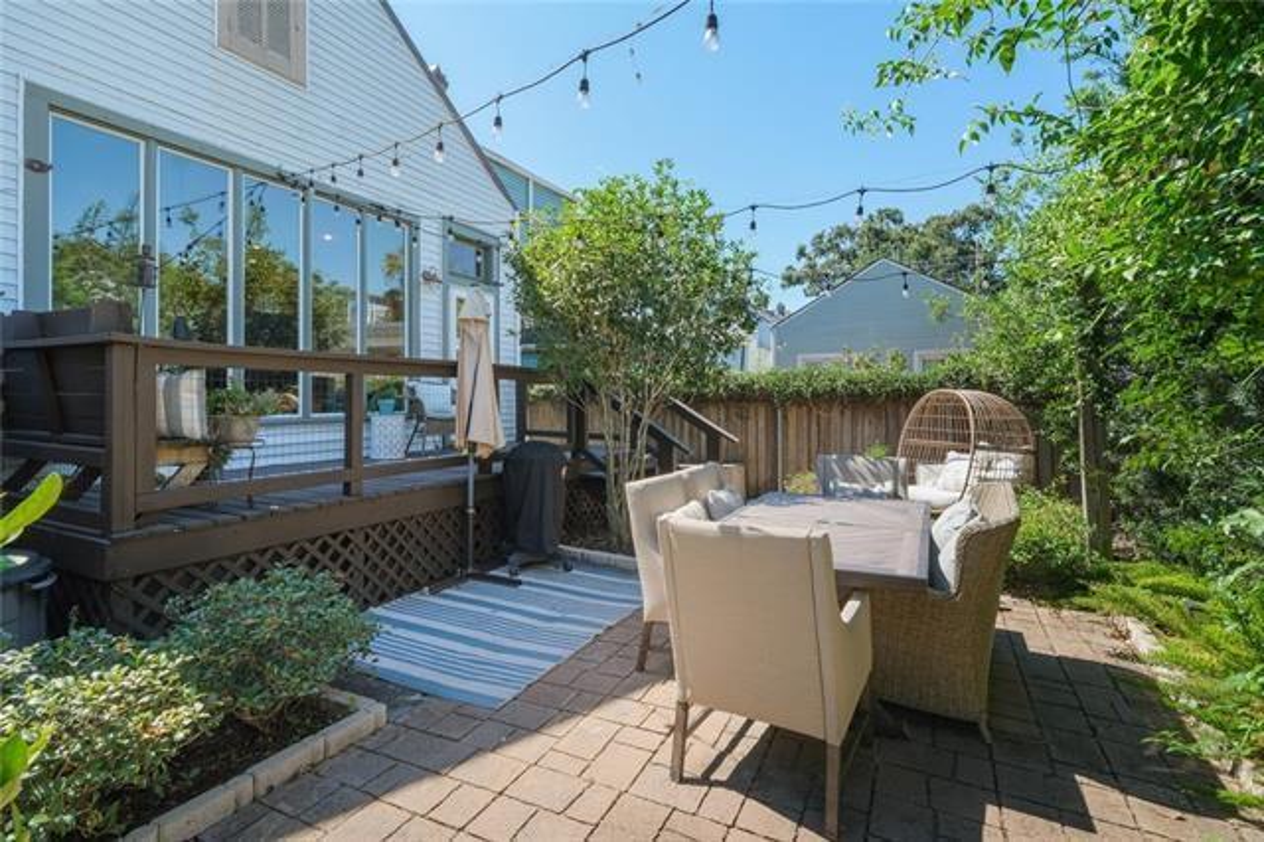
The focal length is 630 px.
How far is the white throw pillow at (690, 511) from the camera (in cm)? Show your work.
Endpoints: (672, 512), (710, 517)
Real size ≈ 17.8 cm
Size in the image = √((710 − 672)² + (517 − 512)²) = 38 px
Depth = focal length × real size ÷ size in the image = 630 × 17.8 ÷ 38 = 295.1 cm
